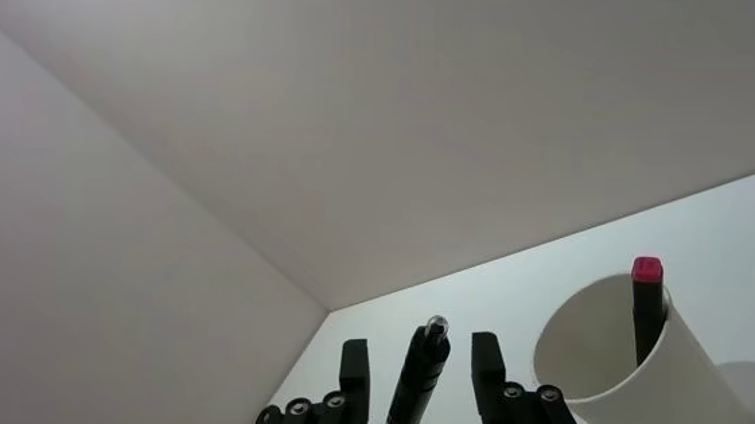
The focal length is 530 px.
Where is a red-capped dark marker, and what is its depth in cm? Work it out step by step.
Pixel: (643, 308)
Opposite edges: (645, 256), (652, 350)
Apparent size = sqrt((652 - 645)^2 + (350 - 256)^2) = 94 px
Real size ≈ 4.8 cm
Depth = focal length * real size / apparent size = 530 * 4.8 / 94 = 27.1 cm
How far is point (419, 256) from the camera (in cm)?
75.8
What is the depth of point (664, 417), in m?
0.26
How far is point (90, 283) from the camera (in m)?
0.78
